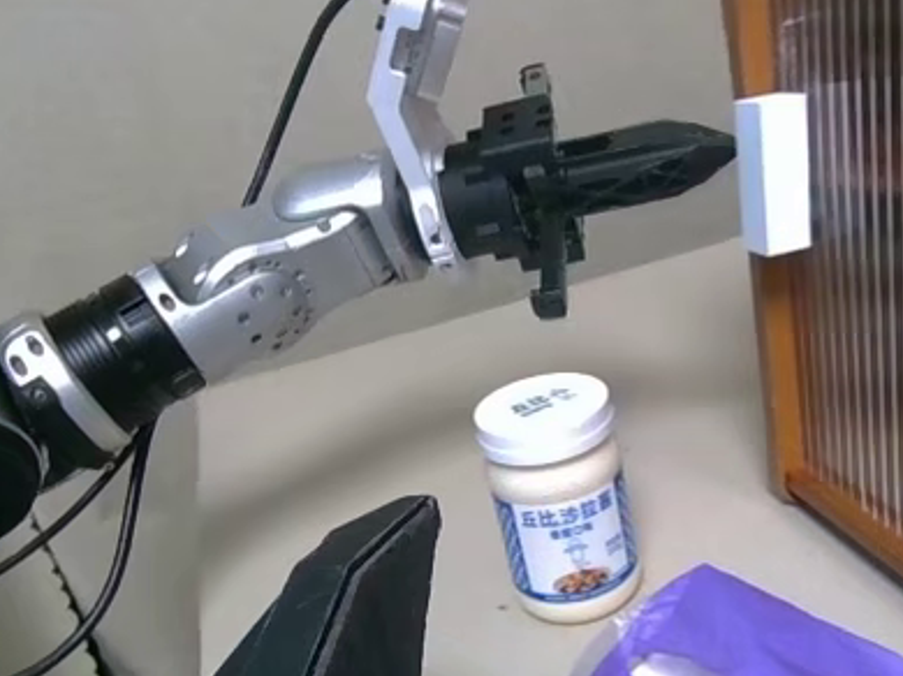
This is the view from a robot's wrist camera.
Measured across, the jar located at (542, 427) comes to 53 millimetres.
The jar located at (542, 427) is at a depth of 350 millimetres.
At its longest, the jar located at (542, 427) measures roughly 102 millimetres.
